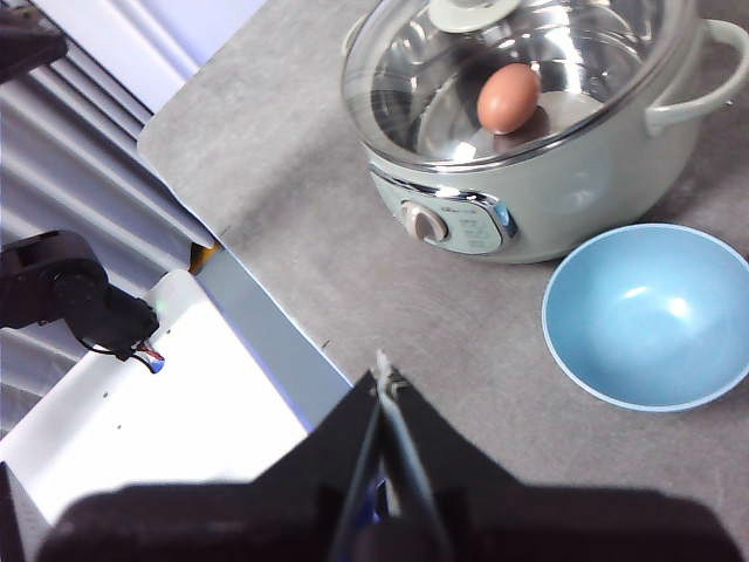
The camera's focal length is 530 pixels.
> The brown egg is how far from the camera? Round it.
approx. 16 inches
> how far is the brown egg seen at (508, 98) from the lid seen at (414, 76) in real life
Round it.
approx. 4 inches
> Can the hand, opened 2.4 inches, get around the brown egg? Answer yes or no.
yes
